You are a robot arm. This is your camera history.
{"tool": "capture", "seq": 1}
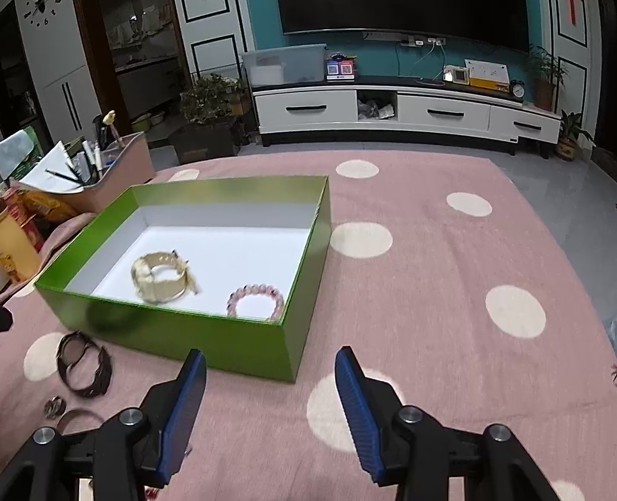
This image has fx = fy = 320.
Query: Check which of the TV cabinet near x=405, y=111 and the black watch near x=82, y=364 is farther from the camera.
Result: TV cabinet
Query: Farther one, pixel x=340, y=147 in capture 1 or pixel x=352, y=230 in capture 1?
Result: pixel x=340, y=147 in capture 1
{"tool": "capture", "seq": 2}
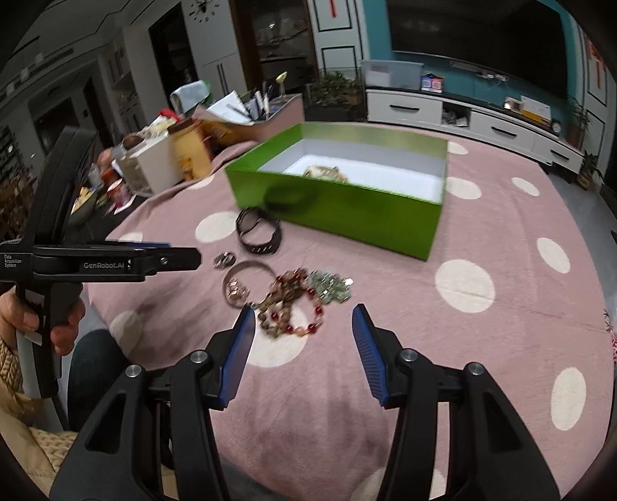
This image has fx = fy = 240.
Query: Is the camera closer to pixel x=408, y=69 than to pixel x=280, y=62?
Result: Yep
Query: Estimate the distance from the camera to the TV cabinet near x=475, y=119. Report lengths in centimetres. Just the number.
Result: 123
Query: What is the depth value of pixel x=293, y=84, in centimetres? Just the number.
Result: 306
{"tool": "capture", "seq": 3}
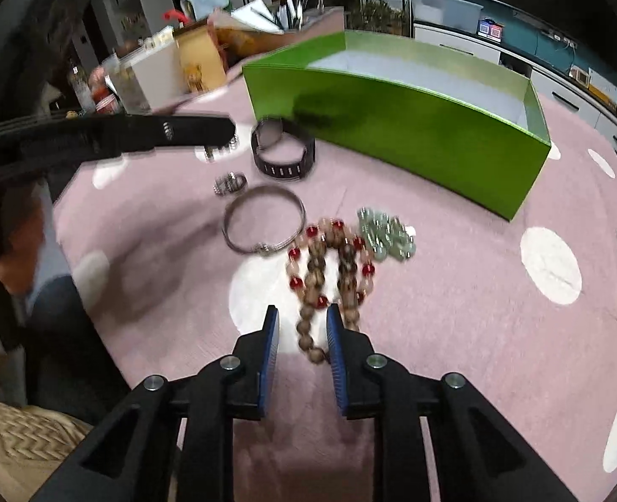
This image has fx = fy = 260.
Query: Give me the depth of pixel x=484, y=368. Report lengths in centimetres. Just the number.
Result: 11
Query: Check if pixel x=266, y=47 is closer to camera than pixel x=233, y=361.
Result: Nope
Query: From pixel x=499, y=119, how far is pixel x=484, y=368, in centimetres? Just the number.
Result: 15
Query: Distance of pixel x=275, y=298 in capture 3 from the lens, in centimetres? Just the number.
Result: 15
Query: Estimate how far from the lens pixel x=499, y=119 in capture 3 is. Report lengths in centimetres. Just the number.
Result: 11
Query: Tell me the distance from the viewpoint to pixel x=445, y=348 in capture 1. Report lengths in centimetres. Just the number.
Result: 24
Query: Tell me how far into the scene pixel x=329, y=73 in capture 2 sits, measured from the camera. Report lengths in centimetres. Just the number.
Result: 165
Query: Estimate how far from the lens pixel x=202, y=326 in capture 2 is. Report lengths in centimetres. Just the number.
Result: 22
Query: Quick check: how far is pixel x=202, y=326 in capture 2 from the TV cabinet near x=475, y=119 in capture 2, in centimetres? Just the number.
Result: 201
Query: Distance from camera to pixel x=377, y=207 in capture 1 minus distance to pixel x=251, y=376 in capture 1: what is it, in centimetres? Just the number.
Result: 19
